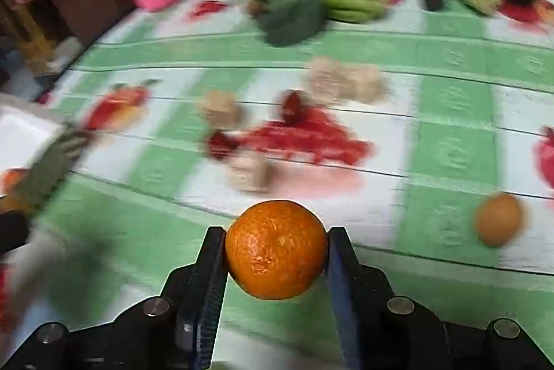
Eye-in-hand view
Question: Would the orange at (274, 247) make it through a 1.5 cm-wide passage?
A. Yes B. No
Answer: B

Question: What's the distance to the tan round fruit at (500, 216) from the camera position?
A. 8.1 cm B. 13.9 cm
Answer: B

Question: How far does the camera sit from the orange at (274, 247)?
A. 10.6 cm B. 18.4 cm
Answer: A

